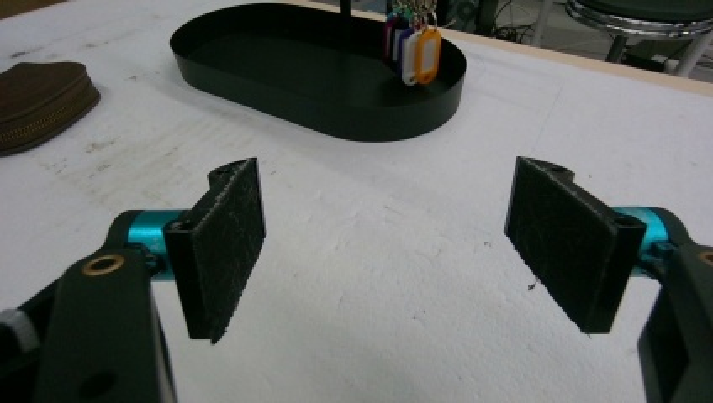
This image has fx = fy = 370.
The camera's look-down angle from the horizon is 46 degrees.
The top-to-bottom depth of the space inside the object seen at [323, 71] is 1 in.
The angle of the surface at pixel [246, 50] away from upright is 89 degrees.
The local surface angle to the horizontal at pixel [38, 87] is 1 degree.
